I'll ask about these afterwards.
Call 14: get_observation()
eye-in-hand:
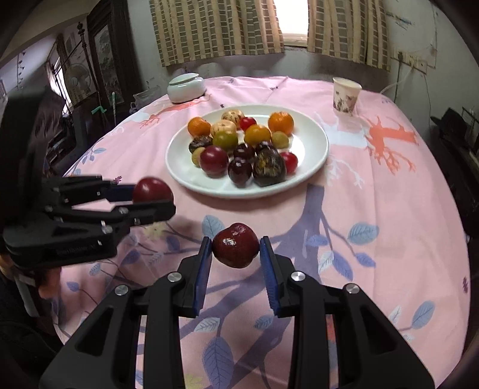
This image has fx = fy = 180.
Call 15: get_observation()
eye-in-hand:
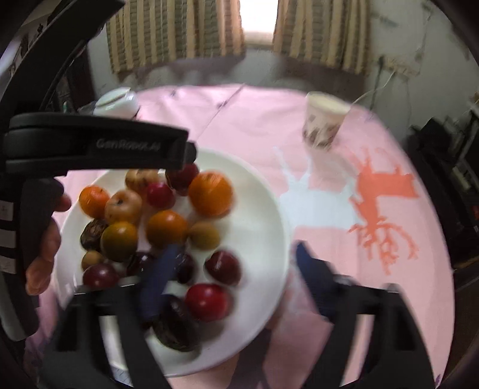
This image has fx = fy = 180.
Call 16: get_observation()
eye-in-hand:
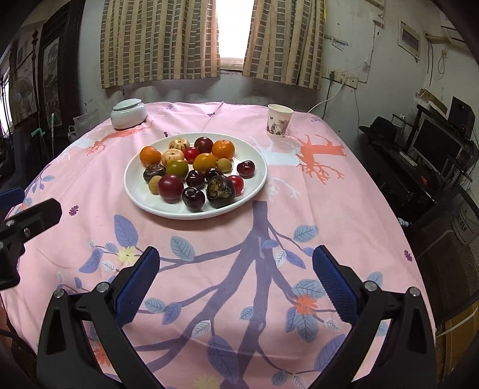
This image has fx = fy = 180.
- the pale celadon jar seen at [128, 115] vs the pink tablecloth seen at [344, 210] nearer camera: the pink tablecloth
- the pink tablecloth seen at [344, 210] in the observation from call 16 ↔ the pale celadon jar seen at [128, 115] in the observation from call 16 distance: 0.655 m
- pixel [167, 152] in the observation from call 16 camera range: 0.327 m
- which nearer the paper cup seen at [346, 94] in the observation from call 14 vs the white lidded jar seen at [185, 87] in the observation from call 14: the paper cup
